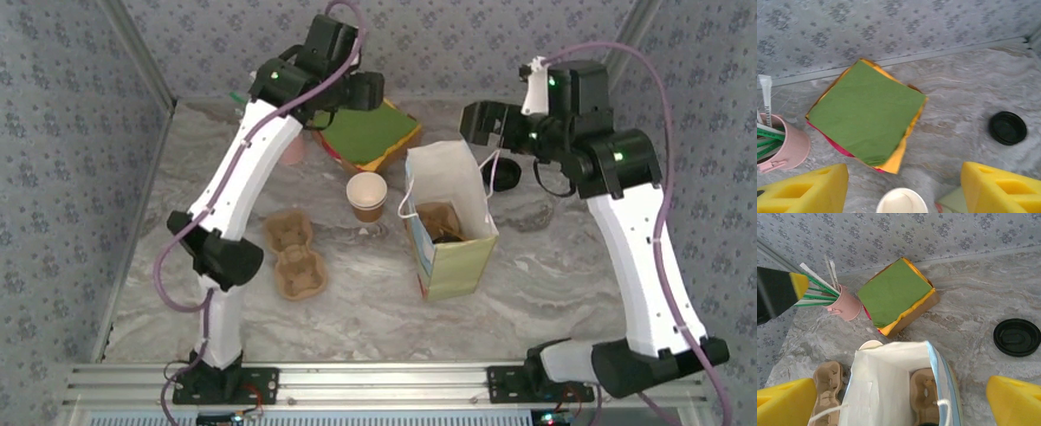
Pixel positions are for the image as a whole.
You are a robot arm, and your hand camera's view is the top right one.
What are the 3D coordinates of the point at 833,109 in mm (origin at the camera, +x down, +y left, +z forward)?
(6, 149, 385)

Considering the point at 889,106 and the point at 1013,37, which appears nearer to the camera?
the point at 889,106

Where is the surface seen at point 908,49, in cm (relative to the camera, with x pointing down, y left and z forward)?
(-17.5, -2.1, 53.1)

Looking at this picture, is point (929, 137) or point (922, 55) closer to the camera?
point (929, 137)

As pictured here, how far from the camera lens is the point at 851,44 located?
448mm

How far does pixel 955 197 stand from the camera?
346mm

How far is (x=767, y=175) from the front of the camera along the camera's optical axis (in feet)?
1.24

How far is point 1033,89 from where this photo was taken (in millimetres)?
541

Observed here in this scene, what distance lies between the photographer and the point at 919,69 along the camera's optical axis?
52.5cm

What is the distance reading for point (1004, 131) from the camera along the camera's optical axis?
45.1 centimetres

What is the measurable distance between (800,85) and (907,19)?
13.00 inches

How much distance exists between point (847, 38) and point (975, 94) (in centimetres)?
38.5

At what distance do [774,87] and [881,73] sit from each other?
0.29 metres

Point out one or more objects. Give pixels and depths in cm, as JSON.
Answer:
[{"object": "loose black lid", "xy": [1007, 128], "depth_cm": 45.8}]

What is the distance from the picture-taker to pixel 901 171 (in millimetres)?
409

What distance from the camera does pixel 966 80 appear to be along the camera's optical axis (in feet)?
1.73

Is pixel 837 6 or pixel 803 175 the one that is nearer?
pixel 803 175

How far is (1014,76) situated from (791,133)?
2.069 feet
